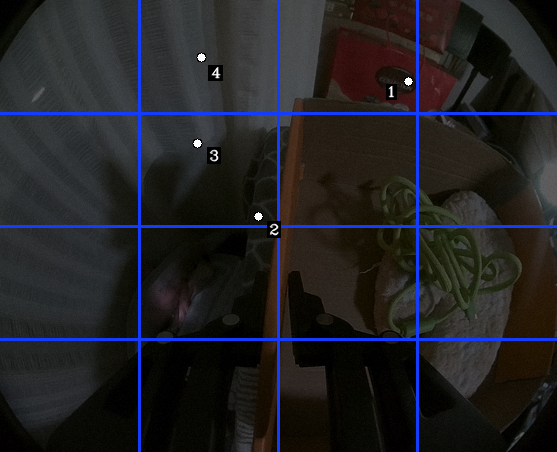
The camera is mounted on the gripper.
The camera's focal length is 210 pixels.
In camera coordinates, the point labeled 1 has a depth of 368 millimeters.
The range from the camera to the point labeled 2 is 201 millimeters.
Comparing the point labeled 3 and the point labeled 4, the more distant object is the point labeled 3.
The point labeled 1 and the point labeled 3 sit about 512 millimeters from each other.
